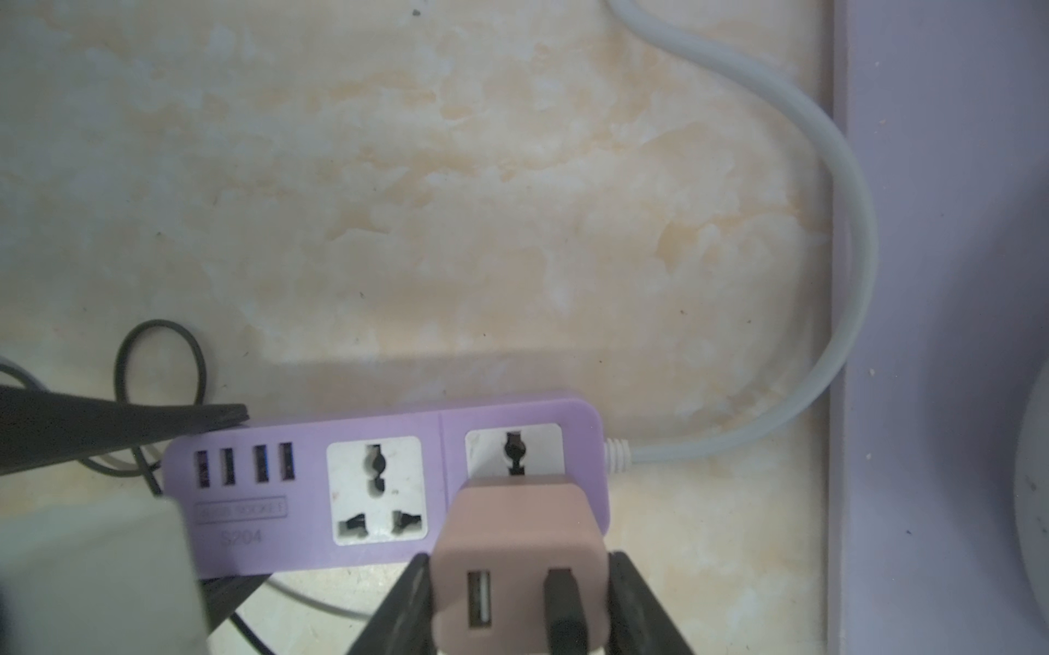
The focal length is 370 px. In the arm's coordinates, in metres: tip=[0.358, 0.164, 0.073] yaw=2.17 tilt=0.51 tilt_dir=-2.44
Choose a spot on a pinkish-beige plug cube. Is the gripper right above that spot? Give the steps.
Pinkish-beige plug cube: pixel (513, 533)
Going straight down, the gripper lands at: (521, 546)
Offset right in the image: about -0.002 m
Offset up in the image: about 0.008 m
Image right, in the arm's axes = (cos(yaw), sin(yaw)) = (cos(2.17), sin(2.17)) = (-0.564, 0.826)
Image up, in the arm's axes = (-sin(yaw), cos(yaw)) = (-0.826, -0.564)
Move = offset right * image right + offset up * image up = -0.002 * (-0.564, 0.826) + 0.008 * (-0.826, -0.564) = (-0.005, -0.006) m
Target = tip + move = (0.358, 0.164) + (-0.005, -0.006) = (0.353, 0.158) m
Length of the move = sqrt((-0.005)^2 + (-0.006)^2) = 0.008 m
Lined up (within 0.02 m)? 0.008 < 0.02, so yes
